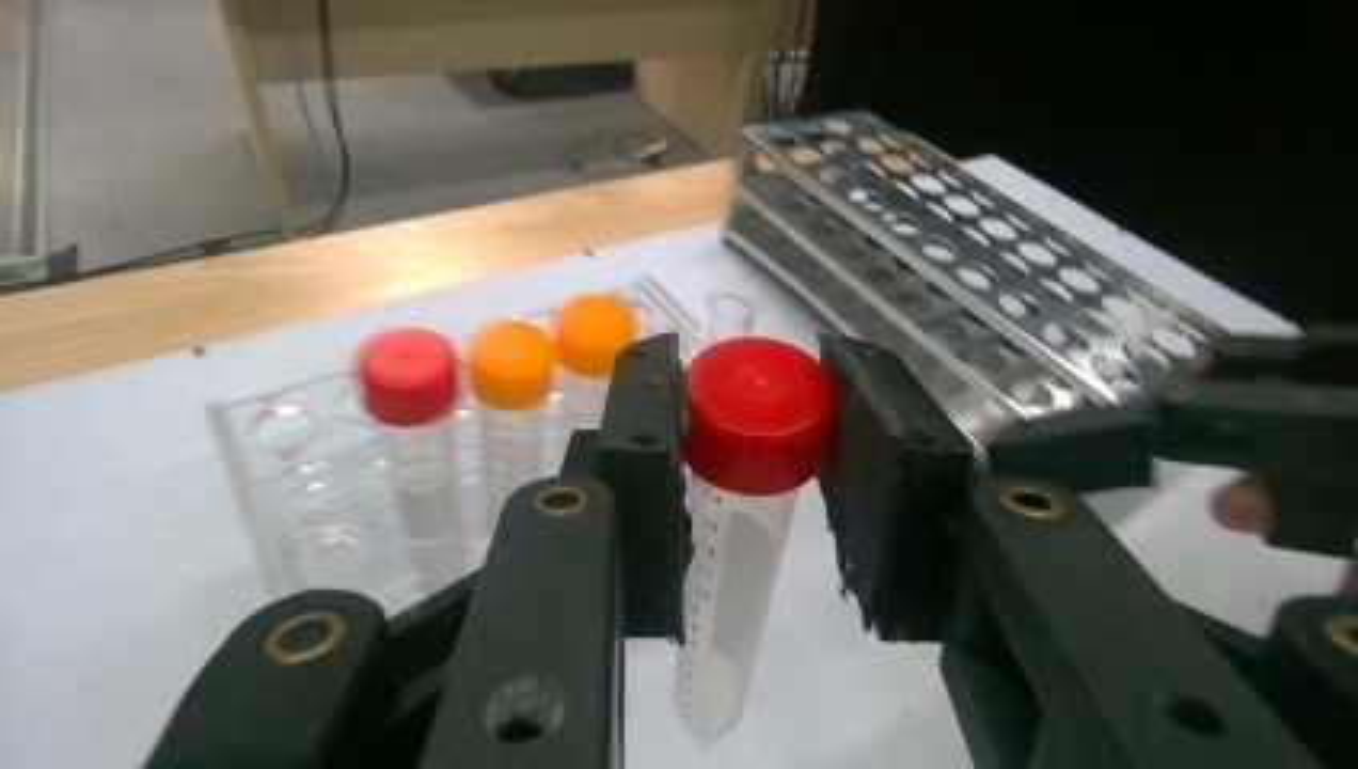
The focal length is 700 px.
Would the red cap located at <760, 392> lead if the orange cap located at <597, 318> and the red cap located at <760, 392> got reeled in toward the camera together? Yes.
Considering only the red cap located at <760, 392> and the orange cap located at <597, 318>, is the orange cap located at <597, 318> in the background or the foreground? The background.
